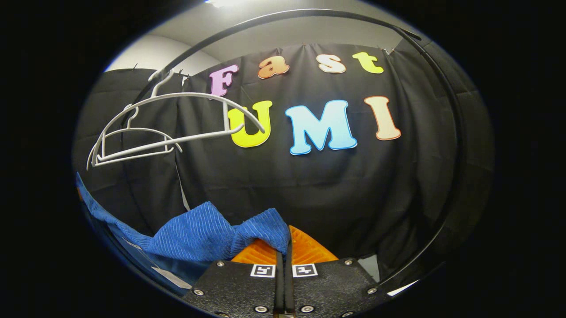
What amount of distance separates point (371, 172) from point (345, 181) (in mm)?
155

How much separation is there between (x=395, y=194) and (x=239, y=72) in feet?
4.519

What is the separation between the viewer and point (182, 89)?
2.865 ft

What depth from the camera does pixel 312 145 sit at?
700 millimetres

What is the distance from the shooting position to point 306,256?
0.081m

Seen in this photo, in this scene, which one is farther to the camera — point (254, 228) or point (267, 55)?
point (267, 55)

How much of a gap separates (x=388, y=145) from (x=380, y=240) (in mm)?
747

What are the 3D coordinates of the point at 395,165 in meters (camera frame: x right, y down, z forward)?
(0.615, 0.017, 0.609)

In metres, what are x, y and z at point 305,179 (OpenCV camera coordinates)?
(0.106, 0.096, 0.703)

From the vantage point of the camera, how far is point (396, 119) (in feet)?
1.940

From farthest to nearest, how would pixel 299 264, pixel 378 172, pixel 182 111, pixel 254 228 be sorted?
pixel 182 111 > pixel 378 172 > pixel 254 228 > pixel 299 264

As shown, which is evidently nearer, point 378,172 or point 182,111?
point 378,172

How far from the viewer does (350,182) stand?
657 mm

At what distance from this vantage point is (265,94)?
0.768 m

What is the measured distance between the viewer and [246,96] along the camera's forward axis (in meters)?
0.798

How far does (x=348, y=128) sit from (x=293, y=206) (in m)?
0.541

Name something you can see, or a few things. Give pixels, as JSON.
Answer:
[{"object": "blue garment", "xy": [199, 234]}]

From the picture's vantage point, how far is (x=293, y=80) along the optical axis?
2.358 feet
